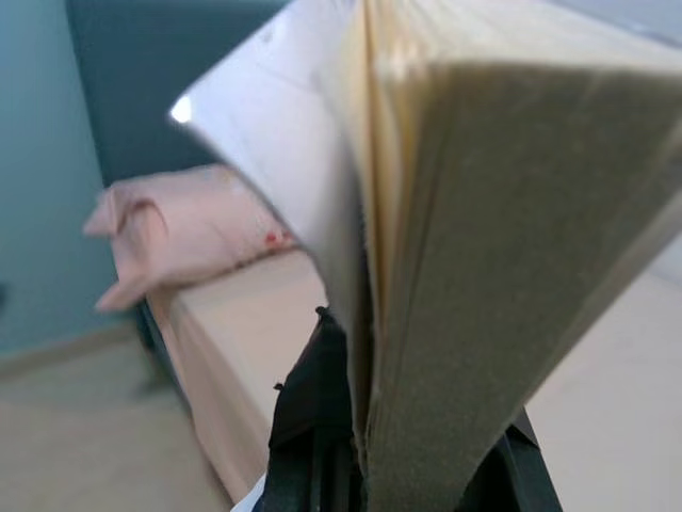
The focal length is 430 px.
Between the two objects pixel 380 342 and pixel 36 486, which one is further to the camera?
pixel 36 486

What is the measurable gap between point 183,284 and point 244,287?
109 mm

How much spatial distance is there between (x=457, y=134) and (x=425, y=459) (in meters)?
0.045

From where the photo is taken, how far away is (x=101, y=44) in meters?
0.856

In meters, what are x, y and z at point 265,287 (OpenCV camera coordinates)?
(-0.133, 0.067, 0.782)

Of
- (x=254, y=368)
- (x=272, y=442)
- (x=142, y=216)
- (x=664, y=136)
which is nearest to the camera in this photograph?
(x=664, y=136)

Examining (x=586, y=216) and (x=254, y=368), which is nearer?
(x=586, y=216)

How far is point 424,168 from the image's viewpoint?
4.7 centimetres

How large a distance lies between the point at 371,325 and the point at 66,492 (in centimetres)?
106.2

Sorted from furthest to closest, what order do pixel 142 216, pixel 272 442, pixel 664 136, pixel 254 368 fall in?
pixel 142 216
pixel 254 368
pixel 272 442
pixel 664 136

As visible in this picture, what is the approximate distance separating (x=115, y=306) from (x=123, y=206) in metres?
0.210

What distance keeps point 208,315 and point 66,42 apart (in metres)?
0.653

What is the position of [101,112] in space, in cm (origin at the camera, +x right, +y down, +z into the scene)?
(-49.7, -28.6, 90.6)

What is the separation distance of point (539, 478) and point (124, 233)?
920 millimetres

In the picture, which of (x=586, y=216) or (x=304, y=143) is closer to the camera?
(x=586, y=216)

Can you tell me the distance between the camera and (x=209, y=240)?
77.4 cm

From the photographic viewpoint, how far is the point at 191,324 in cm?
72.4

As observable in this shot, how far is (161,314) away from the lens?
842 millimetres

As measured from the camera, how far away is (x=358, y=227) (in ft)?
0.220

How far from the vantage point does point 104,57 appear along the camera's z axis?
34.18 inches

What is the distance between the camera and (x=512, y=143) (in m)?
0.046

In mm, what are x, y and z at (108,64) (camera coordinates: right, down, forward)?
(-468, -374, 877)

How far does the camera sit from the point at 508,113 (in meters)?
0.045
